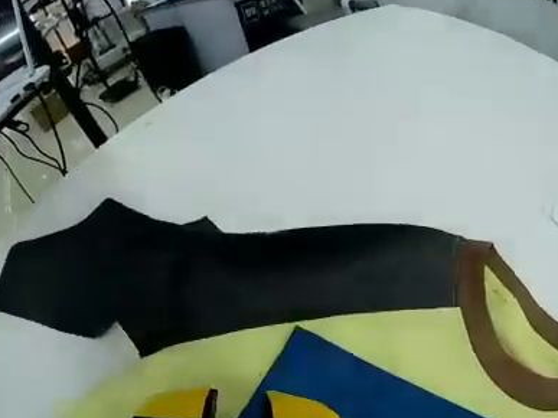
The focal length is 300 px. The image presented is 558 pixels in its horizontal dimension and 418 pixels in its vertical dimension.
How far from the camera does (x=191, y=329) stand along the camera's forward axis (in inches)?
6.34

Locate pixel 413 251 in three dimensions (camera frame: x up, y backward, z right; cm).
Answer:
(-2.3, -17.4, 8.4)

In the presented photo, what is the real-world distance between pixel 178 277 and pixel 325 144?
0.544 feet

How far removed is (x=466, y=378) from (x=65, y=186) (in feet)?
1.391

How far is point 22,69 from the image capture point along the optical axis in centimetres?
27.2

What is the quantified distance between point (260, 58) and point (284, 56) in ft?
0.132

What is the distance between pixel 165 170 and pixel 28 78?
0.844 feet

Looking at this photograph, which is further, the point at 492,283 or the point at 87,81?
the point at 87,81

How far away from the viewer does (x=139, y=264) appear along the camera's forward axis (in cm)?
19.2

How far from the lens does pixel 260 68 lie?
0.406m

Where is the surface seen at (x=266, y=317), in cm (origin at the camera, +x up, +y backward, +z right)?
(-6.0, -16.0, -0.6)

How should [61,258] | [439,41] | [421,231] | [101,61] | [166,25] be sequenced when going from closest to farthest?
[421,231] → [61,258] → [439,41] → [166,25] → [101,61]

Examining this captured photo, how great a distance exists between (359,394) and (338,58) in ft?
1.353

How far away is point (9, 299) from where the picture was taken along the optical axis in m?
0.201

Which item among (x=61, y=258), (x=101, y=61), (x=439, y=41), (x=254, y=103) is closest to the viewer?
(x=61, y=258)

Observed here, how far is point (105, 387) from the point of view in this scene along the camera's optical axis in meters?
0.142

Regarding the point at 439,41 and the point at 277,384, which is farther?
the point at 439,41

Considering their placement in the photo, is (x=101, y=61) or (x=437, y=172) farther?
(x=101, y=61)

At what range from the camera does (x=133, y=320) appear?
0.562ft

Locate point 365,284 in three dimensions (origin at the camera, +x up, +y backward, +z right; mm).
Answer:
(-41, -165, 50)

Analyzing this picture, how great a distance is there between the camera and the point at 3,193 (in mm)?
1946

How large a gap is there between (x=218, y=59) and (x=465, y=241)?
2126 millimetres

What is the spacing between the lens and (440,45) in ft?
1.385
